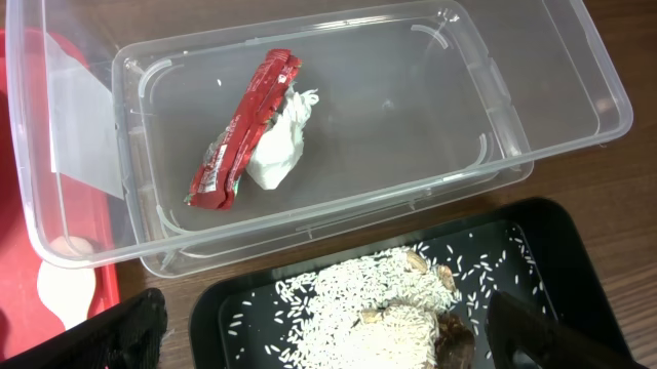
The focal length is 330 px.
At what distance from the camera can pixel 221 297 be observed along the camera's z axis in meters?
0.224

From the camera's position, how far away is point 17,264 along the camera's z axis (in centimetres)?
21.8

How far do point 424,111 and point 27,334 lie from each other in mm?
325

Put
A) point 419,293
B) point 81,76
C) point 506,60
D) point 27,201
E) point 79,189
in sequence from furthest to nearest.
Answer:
point 506,60 > point 419,293 > point 81,76 > point 79,189 > point 27,201

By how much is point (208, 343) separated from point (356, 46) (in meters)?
0.262

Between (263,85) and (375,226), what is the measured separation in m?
0.133

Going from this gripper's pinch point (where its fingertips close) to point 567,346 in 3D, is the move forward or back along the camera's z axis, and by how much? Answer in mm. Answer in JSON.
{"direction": "back", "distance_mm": 30}

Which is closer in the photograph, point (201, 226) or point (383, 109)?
point (201, 226)

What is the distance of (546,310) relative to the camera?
25.4 cm

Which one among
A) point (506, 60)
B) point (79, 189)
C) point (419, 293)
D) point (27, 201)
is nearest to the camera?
point (27, 201)

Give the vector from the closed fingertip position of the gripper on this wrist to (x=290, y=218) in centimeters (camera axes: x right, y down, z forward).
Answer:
(-1.6, -1.8, 6.0)

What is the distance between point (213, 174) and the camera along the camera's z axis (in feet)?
0.699

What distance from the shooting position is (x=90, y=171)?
18.1 cm

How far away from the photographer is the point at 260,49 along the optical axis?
0.283 meters

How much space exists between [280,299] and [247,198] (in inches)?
3.03

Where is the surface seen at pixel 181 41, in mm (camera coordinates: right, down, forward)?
(-118, -116, 271)

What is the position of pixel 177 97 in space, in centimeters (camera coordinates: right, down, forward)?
(-11.7, -6.8, 26.2)

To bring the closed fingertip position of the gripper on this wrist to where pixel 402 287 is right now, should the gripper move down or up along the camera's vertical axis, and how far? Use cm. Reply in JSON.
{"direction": "down", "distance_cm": 4.2}

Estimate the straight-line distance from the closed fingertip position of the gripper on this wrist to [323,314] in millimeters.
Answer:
149

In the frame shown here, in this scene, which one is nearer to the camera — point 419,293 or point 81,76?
point 81,76

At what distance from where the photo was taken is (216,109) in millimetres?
264

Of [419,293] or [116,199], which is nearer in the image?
[116,199]

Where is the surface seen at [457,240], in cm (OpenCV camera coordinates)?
(10.3, 4.5, 25.9)

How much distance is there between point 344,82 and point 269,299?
185 mm

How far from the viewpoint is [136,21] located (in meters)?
0.277

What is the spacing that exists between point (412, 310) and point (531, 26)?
0.725 ft

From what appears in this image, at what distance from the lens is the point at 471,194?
27.2cm
